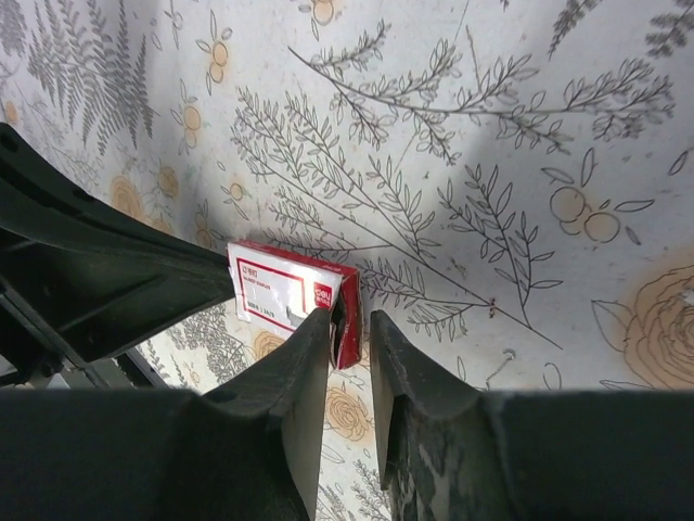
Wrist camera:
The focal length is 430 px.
Question: What's the straight distance from the surface at <105, 385> over to the surface at <403, 395>? Use a full sentence.
Answer: distance from the surface at <105, 385> to the surface at <403, 395> is roughly 39.8 cm

Question: Tell me the distance from the viewpoint to the surface at <385, 155>. Use a full sentence.
Answer: The distance from the camera to the surface at <385, 155> is 14.4 cm.

Question: Which is further off, the surface at <47, 109> or the surface at <260, 197>? Use a full sentence.
Answer: Of the surface at <47, 109> and the surface at <260, 197>, the one with the larger depth is the surface at <47, 109>.

Question: I'd like the distance from the camera to the surface at <403, 395>. Use a full sentence.
Answer: Relative to the camera, the surface at <403, 395> sits at a depth of 7.3 cm.

Question: I'd like the distance from the camera to the surface at <530, 155>. Use a full sentence.
Answer: The distance from the camera to the surface at <530, 155> comes out to 11.7 cm.

Question: What's the z-distance of the surface at <568, 314> from the camera? Use a full sentence.
Answer: From the look of it, the surface at <568, 314> is 12.3 cm from the camera.

Question: Looking at this photo, what's the depth of the surface at <105, 385>? Use a full sentence.
Answer: From where the picture was taken, the surface at <105, 385> is about 38.3 cm away.

Question: Estimate the real-world distance between the surface at <530, 155> and the surface at <47, 109>. Use a full sentence.
Answer: In the real scene, the surface at <530, 155> and the surface at <47, 109> are separated by 33.0 cm, point to point.

